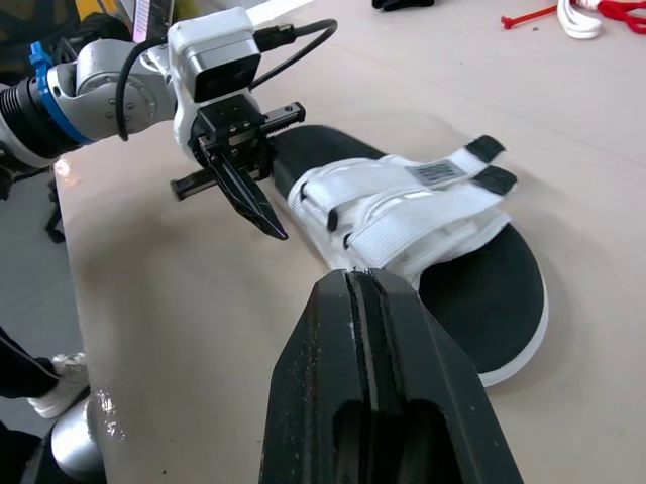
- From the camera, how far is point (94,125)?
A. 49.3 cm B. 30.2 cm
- B
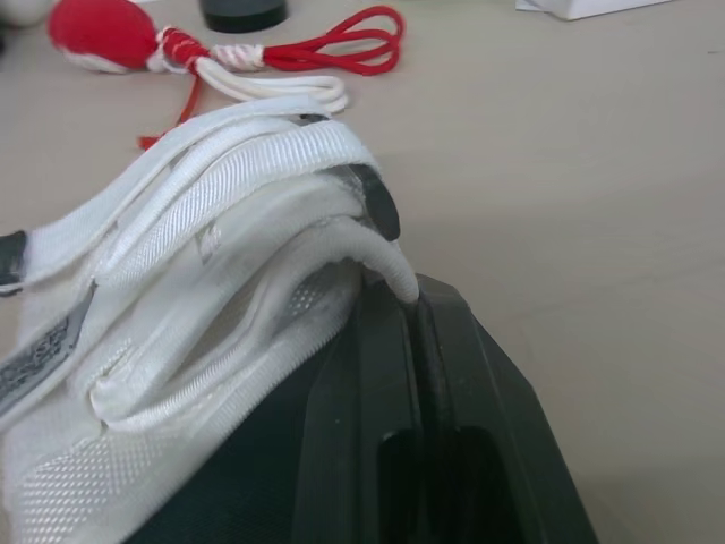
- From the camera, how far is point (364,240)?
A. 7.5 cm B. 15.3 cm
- A
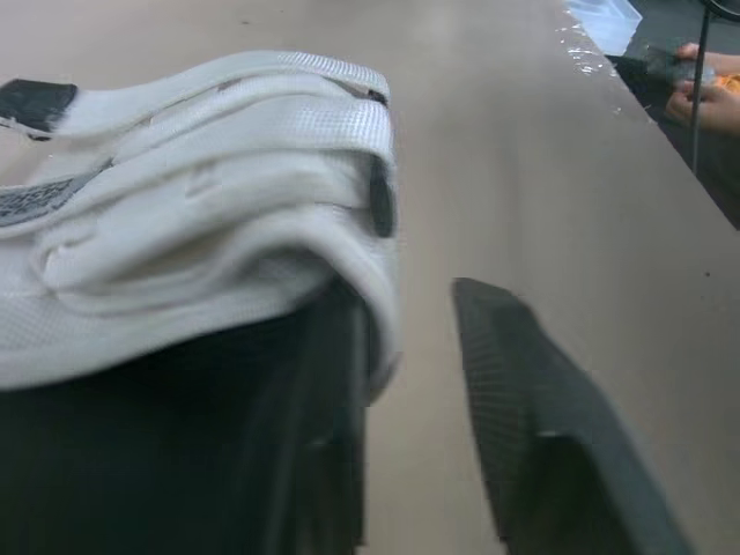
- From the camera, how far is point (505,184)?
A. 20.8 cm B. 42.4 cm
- A
